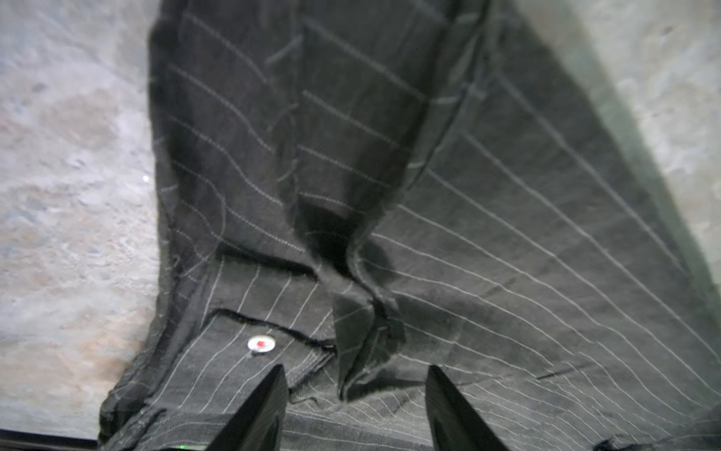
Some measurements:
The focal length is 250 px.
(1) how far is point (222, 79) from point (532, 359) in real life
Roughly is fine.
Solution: 18 cm
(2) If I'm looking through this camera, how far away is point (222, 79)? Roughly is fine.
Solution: 6 cm
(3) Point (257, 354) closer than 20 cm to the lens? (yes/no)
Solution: Yes
